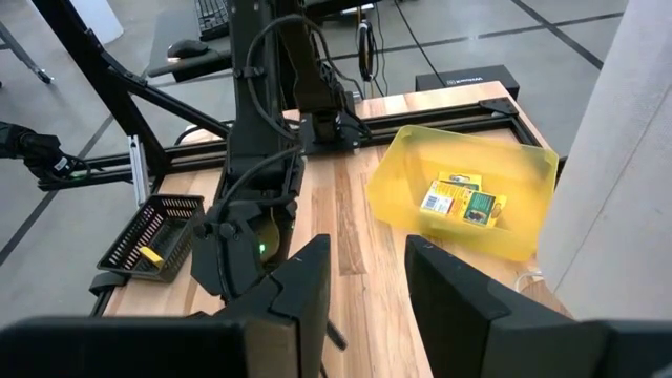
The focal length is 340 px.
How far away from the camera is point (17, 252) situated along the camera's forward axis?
177.0cm

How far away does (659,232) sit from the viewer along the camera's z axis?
17.4 centimetres

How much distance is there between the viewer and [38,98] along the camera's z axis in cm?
297.6

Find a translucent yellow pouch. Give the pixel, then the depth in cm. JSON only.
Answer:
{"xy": [461, 205], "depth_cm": 52.1}

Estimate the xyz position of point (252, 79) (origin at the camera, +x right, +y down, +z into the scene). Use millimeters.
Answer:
(-83, -109, 335)

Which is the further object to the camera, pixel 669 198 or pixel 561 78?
pixel 561 78

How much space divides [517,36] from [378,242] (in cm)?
288.9

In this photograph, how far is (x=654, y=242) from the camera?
0.178 meters

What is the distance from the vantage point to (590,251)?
0.220 m

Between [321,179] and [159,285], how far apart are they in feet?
1.073

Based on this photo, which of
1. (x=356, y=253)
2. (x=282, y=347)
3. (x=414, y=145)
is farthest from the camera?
(x=414, y=145)

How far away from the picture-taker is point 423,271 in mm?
85

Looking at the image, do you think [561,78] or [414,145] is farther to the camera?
[561,78]

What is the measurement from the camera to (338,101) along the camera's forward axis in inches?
25.36

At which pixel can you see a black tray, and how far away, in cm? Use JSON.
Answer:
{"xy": [154, 235], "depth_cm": 59.3}

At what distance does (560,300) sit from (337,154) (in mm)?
491

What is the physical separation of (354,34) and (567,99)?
1.736 m

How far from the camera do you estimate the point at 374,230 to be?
55.2 centimetres

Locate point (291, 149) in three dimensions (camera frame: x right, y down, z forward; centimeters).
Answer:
(-4.6, -4.1, 34.7)
